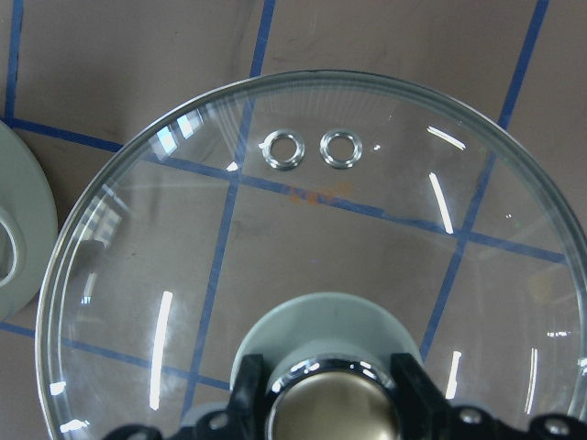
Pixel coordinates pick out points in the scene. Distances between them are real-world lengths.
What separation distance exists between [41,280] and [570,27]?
56.7 cm

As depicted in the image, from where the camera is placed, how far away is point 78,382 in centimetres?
16.9

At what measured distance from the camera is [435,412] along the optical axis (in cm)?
11.3

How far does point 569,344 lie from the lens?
20.8 centimetres

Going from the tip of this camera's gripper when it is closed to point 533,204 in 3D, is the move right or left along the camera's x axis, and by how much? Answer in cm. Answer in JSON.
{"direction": "right", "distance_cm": 7.2}

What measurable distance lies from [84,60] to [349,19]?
26.0 centimetres

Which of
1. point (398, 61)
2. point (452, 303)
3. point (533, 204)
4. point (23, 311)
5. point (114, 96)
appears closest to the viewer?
point (533, 204)

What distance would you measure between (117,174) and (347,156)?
118mm

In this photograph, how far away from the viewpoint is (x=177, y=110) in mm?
150

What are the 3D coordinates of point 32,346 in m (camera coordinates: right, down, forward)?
(-0.313, 0.151, 0.495)

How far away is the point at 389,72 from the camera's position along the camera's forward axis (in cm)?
39.6

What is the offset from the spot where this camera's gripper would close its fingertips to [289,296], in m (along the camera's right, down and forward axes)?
(-0.020, 0.013, 0.231)

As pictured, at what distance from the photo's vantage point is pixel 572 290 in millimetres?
169

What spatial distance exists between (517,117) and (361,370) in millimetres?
355

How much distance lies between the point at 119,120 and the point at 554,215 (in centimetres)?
40.0

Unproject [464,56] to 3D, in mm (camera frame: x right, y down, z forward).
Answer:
(151, -147, 387)

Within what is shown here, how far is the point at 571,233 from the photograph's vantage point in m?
0.15

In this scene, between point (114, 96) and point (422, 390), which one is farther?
point (114, 96)

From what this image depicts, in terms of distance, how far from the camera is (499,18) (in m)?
0.38

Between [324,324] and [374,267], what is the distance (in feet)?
0.84

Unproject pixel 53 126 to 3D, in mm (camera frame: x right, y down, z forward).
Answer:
(-252, -94, 434)

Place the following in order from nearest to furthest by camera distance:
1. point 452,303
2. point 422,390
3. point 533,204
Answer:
point 422,390, point 533,204, point 452,303

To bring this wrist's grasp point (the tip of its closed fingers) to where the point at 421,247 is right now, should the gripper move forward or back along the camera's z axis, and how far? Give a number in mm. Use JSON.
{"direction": "forward", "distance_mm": 217}

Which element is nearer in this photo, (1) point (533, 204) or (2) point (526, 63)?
(1) point (533, 204)

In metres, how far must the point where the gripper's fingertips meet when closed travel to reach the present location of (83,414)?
0.10

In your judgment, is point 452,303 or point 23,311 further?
point 23,311

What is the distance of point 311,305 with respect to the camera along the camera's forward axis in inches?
5.85
